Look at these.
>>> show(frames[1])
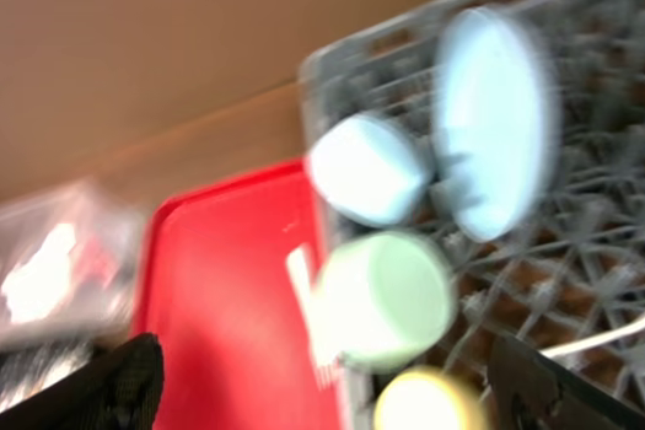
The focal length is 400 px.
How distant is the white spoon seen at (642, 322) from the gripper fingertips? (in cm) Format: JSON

{"answer_cm": 34.5}

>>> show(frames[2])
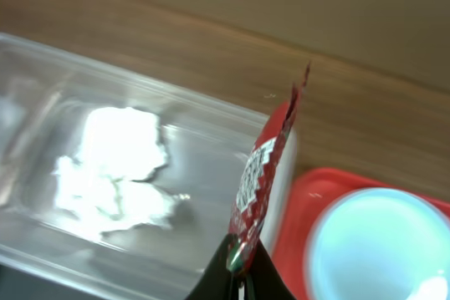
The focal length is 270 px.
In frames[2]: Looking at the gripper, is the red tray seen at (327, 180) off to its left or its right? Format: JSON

{"answer": "right"}

